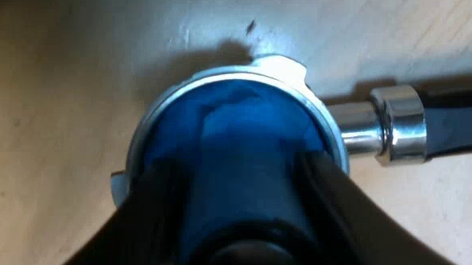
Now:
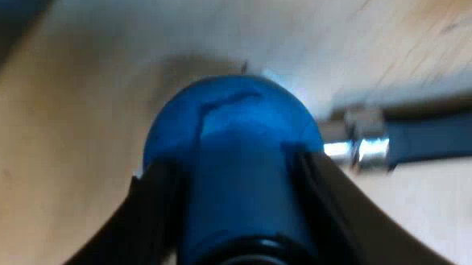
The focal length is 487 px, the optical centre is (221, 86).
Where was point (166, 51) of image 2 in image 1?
[153, 9]
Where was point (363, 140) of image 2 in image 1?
[395, 126]
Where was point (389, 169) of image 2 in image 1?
[425, 159]
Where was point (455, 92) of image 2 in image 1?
out of view
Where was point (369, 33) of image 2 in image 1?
out of view
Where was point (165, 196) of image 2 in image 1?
on the gripper
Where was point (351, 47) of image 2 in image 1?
[381, 5]
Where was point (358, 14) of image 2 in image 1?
out of view
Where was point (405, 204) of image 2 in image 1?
[434, 191]
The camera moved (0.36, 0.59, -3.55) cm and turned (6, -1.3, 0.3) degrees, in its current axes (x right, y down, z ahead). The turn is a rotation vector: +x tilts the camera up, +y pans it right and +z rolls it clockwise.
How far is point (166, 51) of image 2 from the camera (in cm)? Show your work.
In image 1: (153, 9)
Lens distortion: small
With the camera's turn undone = (153, 9) rotated by (-6, 1.3, -0.3) degrees = (165, 61)
Disparity in y = 61 - 51 = 10 px
Pixels from centre = 61 - 86 = -25 px
Depth = (focal length × move down - pixels from centre × move ahead) / disparity = (487 × 0.59 - (-25) × (-3.55)) / 10 = (287.33 - 88.75) / 10 = 198.58 / 10 = 19.9 cm
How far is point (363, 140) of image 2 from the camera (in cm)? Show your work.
In image 1: (395, 126)
Lens distortion: small
With the camera's turn undone = (395, 126) rotated by (-6, 1.3, -0.3) degrees = (411, 178)
Disparity in x = 411 - 363 = 48 px
Pixels from centre = 411 - 221 = 190 px
Depth = (focal length × move right - pixels from centre × move ahead) / disparity = (487 × 0.36 - 190 × (-3.55)) / 48 = (175.32 - (-674.5)) / 48 = 849.82 / 48 = 17.7 cm
